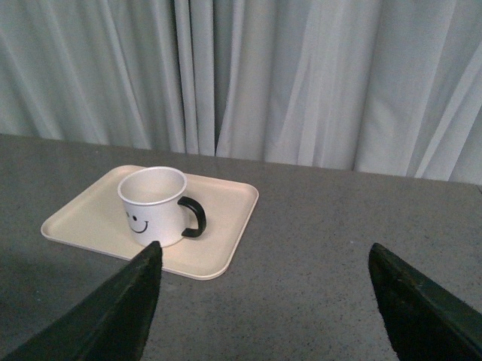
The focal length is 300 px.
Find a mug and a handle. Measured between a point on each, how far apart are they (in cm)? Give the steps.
Mug: pixel (151, 192), depth ≈ 45.8 cm
Handle: pixel (188, 202), depth ≈ 39.8 cm
Offset in the image plane ≈ 6.8 cm
Depth offset = 45.8 − 39.8 = 6.0 cm
Total distance = √(offset in the image plane² + depth offset²) = √(6.8² + 6.0²) = 9.1 cm
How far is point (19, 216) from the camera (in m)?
0.50
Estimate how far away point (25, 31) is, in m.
0.64
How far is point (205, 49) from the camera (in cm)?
52.8
